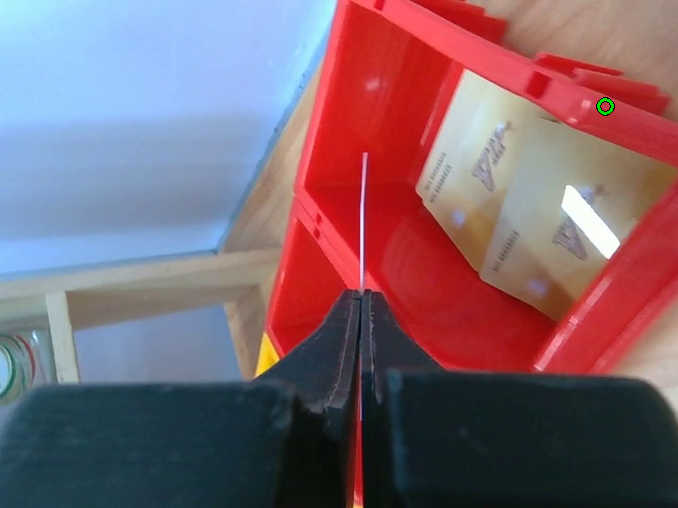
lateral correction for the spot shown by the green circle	right
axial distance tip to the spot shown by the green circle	29 millimeters
